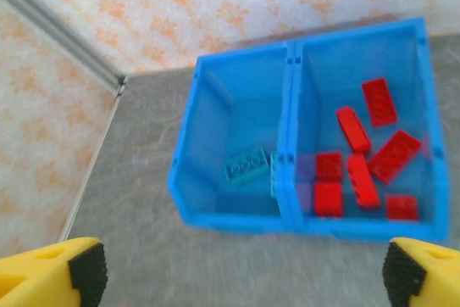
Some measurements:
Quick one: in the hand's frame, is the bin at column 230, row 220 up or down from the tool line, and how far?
21.2 centimetres down
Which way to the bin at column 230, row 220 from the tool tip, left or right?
left
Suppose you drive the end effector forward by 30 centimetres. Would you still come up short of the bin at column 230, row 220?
No
